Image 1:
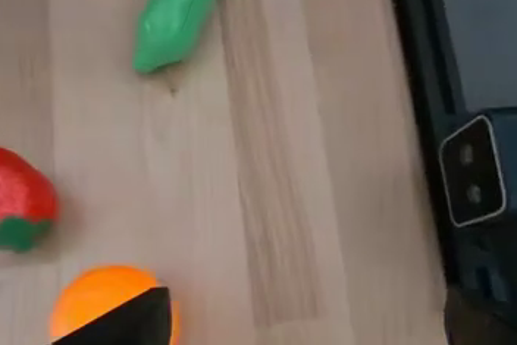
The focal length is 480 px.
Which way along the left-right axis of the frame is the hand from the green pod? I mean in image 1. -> Right
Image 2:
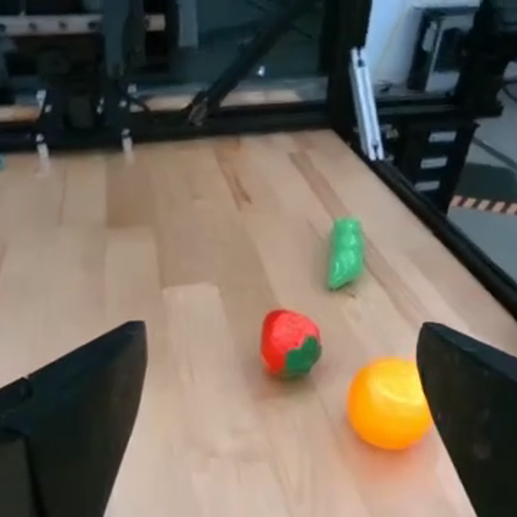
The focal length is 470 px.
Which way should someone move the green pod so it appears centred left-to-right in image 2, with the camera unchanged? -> Left
